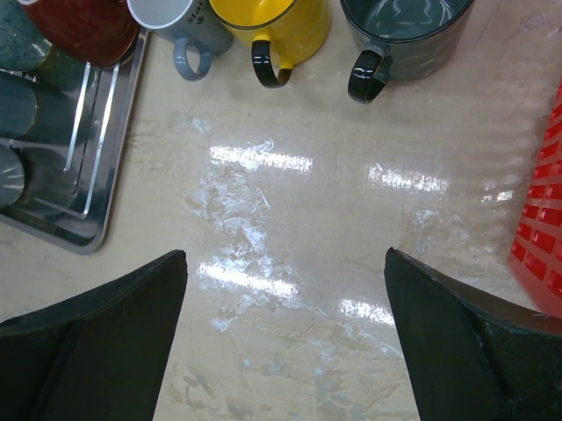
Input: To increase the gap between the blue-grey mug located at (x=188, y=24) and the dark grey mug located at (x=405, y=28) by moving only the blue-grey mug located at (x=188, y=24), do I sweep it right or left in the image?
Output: left
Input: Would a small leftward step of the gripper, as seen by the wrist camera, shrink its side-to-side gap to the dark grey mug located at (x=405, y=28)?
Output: no
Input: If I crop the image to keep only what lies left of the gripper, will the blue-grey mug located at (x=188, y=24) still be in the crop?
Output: yes
